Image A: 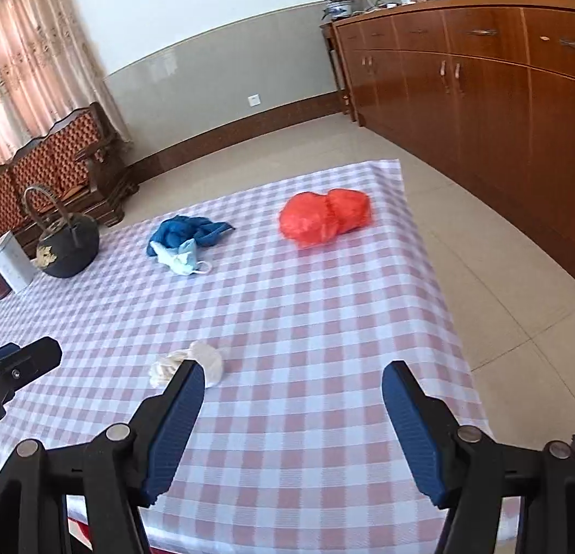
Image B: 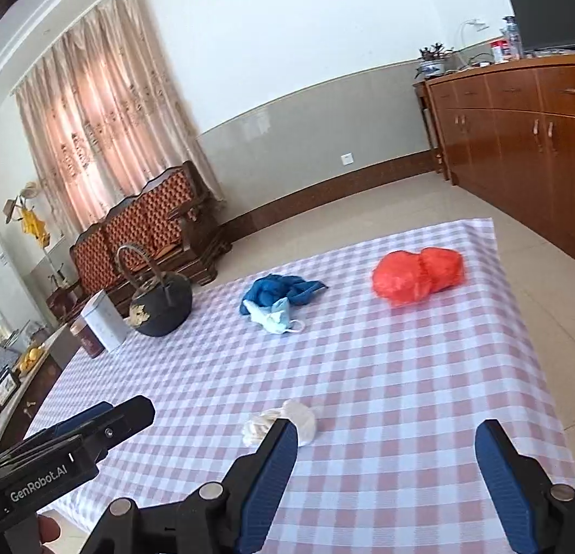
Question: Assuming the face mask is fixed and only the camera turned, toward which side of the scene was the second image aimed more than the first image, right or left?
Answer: left

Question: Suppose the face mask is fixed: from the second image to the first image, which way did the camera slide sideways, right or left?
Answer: right

